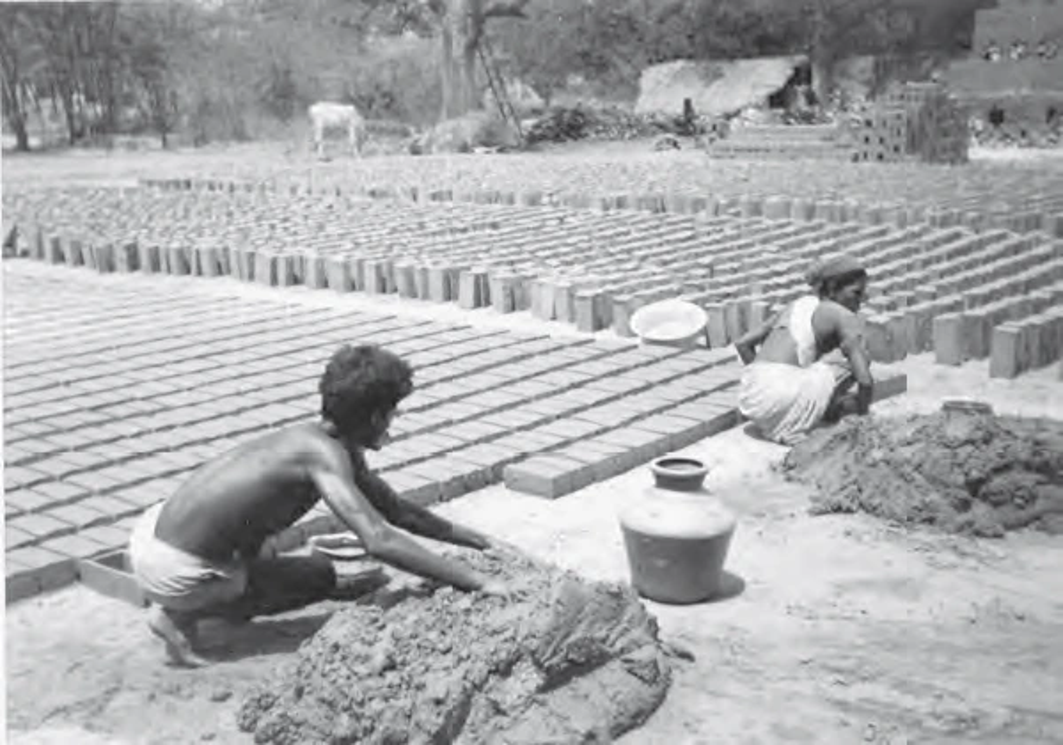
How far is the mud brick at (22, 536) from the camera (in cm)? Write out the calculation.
Edges: (5, 536), (35, 536)
True size ≈ 10.0 cm
Size in pixels = 35 - 5 = 30 px
Focal length ≈ 1130 px
Depth = focal length * true size / size in pixels = 1130 * 10.0 / 30 = 376.7 cm
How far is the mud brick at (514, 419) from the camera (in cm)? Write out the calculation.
Edges: (479, 420), (543, 417)
True size ≈ 28.2 cm
Size in pixels = sqrt((543 - 479)^2 + (420 - 417)^2) = 64 px
Depth = focal length * true size / size in pixels = 1130 * 28.2 / 64 = 497.9 cm
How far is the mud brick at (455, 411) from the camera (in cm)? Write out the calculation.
Edges: (431, 420), (484, 405)
True size ≈ 24.8 cm
Size in pixels = sqrt((484 - 431)^2 + (420 - 405)^2) = 55 px
Depth = focal length * true size / size in pixels = 1130 * 24.8 / 55 = 509.5 cm
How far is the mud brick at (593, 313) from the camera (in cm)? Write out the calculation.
Edges: (591, 290), (591, 332)
True size ≈ 25.5 cm
Size in pixels = 332 - 290 = 42 px
Depth = focal length * true size / size in pixels = 1130 * 25.5 / 42 = 686.1 cm
